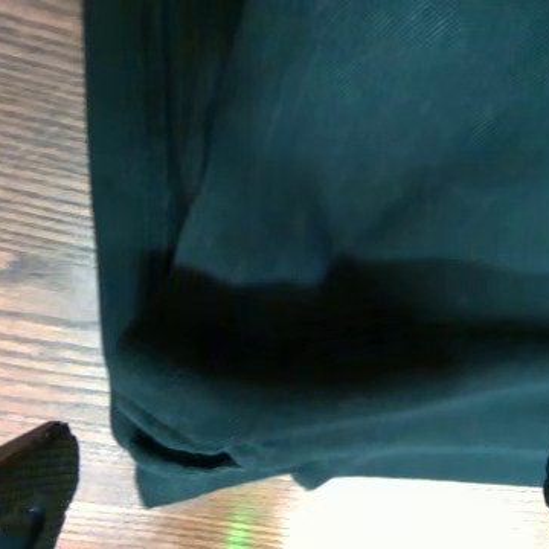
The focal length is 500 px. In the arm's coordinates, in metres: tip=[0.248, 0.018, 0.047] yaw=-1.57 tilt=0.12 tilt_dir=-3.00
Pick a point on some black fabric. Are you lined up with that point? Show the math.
Black fabric: pixel (447, 199)
Where the gripper would land: (310, 287)
Error right in the picture ≈ 0.035 m
Error up in the picture ≈ 0.028 m
Picture right, in the arm's axes = (cos(yaw), sin(yaw)) = (cos(-1.57), sin(-1.57)) = (0.001, -1.000)
Picture up, in the arm's axes = (-sin(yaw), cos(yaw)) = (1.000, 0.001)
Move = error right * picture right + error up * picture up = 0.035 * (0.001, -1.000) + 0.028 * (1.000, 0.001) = (0.028, -0.035) m
Goal = tip + move = (0.248, 0.018) + (0.028, -0.035) = (0.276, -0.017) m
Distance to move = sqrt(0.028^2 + (-0.035)^2) = 0.045 m
Lined up (within 0.02 m)? 0.045 >= 0.02, so no
